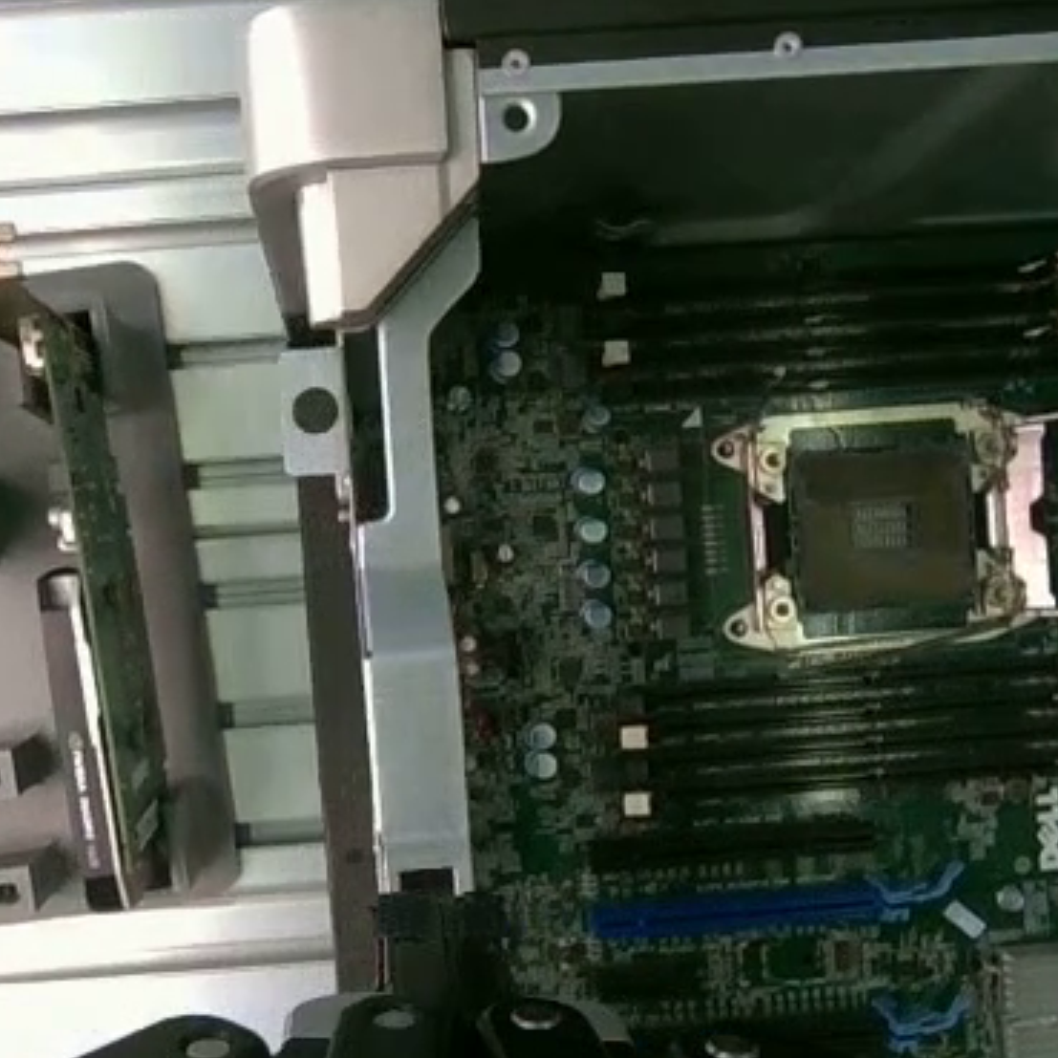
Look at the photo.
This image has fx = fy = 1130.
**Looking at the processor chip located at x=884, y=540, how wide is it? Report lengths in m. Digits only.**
0.06

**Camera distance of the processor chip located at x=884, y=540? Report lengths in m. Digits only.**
0.35

